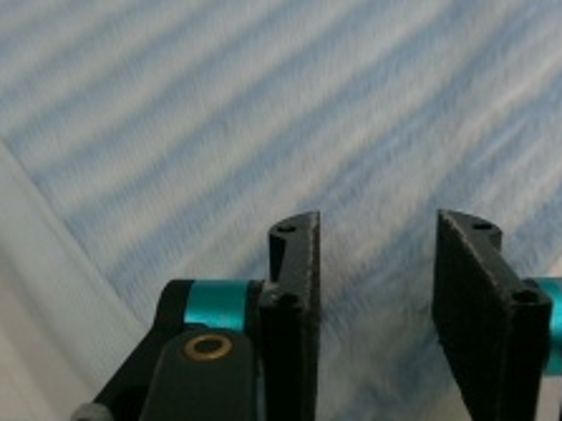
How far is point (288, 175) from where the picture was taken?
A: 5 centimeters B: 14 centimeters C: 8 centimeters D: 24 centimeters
B: 14 centimeters
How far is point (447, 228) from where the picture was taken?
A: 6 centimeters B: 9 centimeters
B: 9 centimeters
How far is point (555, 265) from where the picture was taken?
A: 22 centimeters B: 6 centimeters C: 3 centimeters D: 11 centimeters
D: 11 centimeters
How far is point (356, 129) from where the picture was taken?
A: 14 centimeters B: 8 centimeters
A: 14 centimeters
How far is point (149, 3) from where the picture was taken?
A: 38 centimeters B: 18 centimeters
B: 18 centimeters
